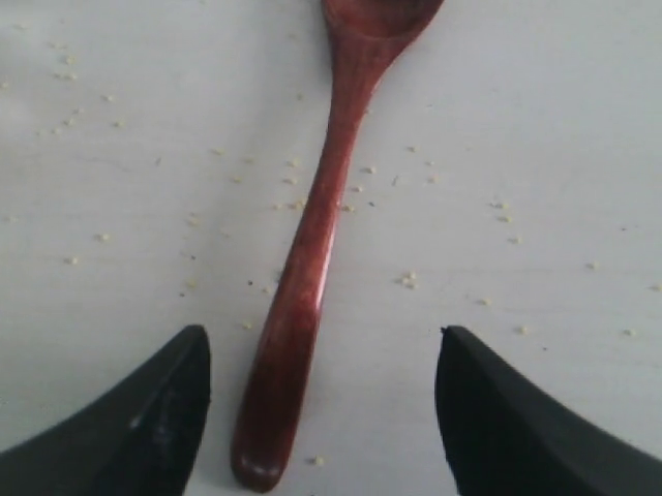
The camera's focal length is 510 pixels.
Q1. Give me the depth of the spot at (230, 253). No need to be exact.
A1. 15 cm.

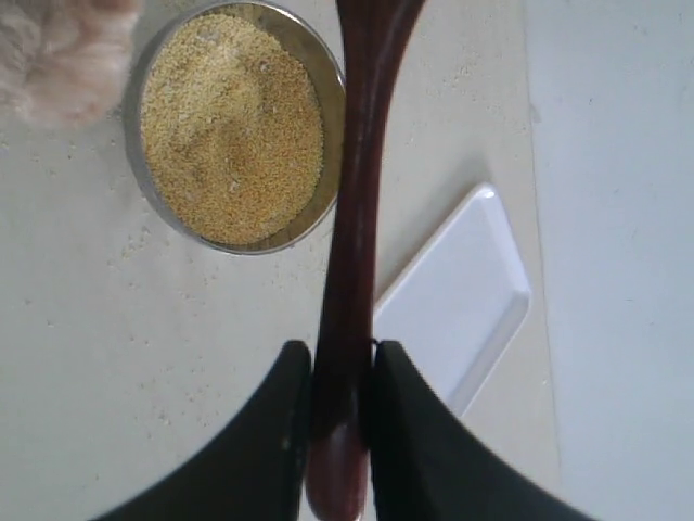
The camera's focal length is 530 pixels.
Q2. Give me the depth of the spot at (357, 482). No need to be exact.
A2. 10 cm.

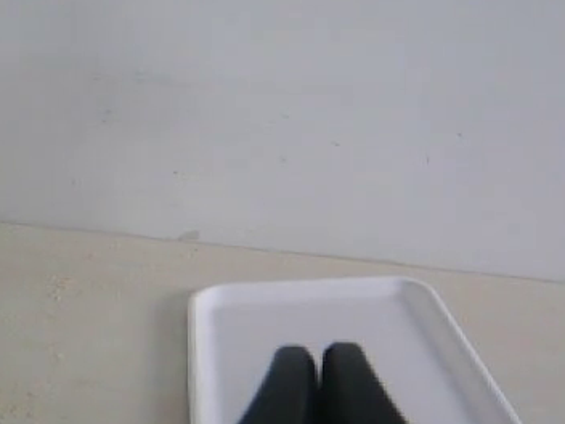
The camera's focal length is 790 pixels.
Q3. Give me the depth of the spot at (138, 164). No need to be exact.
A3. 71 cm.

